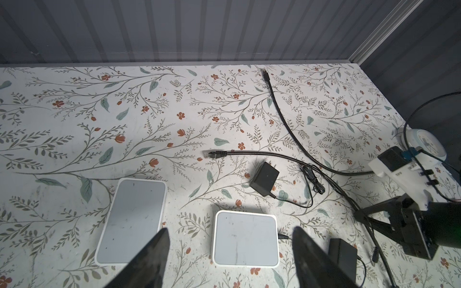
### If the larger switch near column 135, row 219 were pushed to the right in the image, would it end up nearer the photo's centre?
Yes.

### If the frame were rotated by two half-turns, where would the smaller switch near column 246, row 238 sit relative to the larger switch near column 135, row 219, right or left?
Right.

